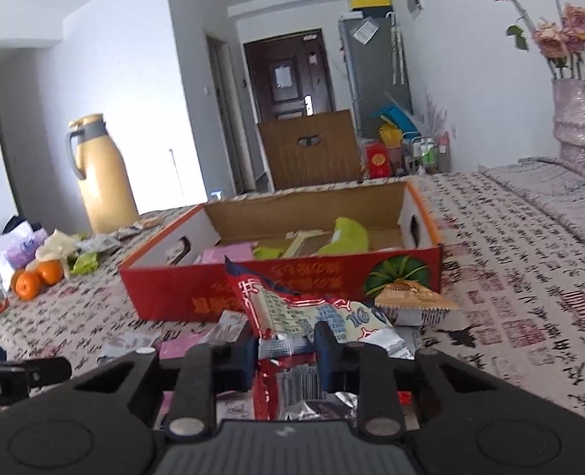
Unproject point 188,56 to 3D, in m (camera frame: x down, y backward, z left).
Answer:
(-1.735, -2.739, 0.983)

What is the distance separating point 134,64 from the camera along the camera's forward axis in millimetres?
2541

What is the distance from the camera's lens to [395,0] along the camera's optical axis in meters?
2.37

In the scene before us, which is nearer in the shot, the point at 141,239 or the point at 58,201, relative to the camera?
the point at 141,239

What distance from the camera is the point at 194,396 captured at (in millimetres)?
65

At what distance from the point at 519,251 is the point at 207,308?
0.37 metres

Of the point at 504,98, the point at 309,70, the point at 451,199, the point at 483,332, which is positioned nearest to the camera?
the point at 483,332

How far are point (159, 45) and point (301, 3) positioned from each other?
2.50m

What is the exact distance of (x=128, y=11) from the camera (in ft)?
7.65

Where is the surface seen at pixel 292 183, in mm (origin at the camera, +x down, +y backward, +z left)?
(-214, -1326, -2)

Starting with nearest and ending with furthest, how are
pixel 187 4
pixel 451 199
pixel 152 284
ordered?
pixel 152 284 < pixel 451 199 < pixel 187 4

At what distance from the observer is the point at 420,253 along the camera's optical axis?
25.5cm

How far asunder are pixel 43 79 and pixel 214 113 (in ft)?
6.89

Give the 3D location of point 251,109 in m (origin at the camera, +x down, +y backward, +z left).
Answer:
(-1.838, -4.525, 0.577)

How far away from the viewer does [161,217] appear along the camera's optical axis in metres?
0.77

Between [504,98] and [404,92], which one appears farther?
[404,92]

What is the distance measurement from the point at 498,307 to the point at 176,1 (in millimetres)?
3449

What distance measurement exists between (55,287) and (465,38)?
6.012ft

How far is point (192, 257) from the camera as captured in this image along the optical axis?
18.22 inches

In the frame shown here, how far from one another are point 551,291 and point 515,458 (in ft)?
1.03

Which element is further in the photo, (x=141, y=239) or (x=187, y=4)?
(x=187, y=4)

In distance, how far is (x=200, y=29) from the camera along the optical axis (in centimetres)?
300.4

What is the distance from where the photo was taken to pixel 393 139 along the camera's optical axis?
101.46 inches
